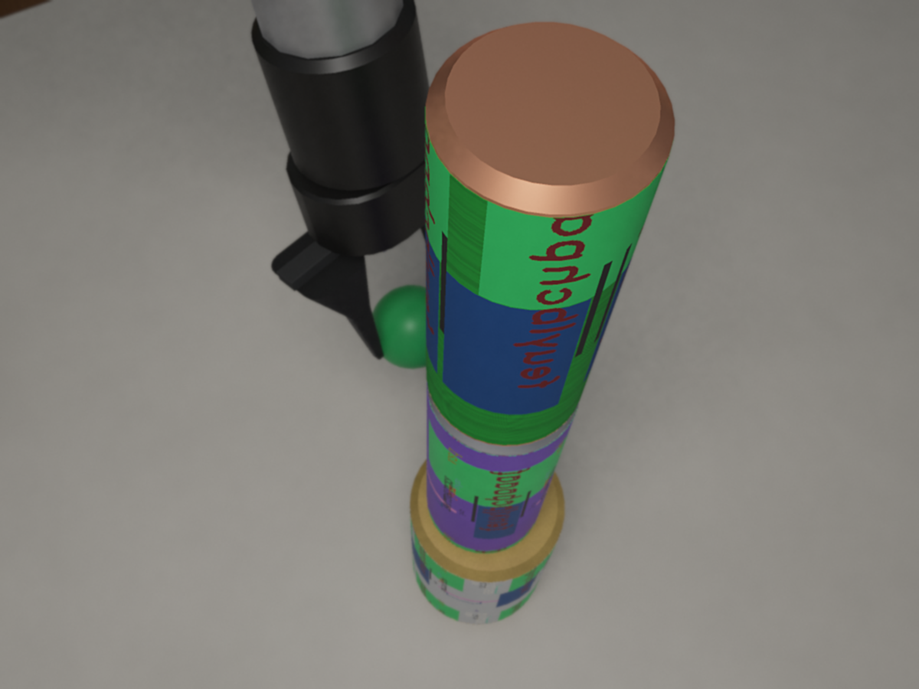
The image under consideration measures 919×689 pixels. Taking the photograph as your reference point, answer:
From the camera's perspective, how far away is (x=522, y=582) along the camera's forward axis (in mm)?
432

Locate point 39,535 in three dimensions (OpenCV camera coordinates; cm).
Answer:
(-24.3, 11.0, 52.1)

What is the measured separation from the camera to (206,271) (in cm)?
60.7

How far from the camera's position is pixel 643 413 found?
0.569m

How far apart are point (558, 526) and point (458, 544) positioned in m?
0.050

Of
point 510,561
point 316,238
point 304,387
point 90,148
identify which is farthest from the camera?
point 90,148

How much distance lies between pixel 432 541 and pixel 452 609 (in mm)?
84

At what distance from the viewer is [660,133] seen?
0.185m

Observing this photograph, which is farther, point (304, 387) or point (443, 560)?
point (304, 387)

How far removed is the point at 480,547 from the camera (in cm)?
40.0

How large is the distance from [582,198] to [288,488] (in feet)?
1.308

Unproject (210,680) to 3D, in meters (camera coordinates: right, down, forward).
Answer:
(-0.134, 0.182, 0.487)

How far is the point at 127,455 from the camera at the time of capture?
0.545 m

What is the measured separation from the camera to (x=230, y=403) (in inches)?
22.17

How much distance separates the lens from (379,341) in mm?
435

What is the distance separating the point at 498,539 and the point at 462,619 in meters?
0.126
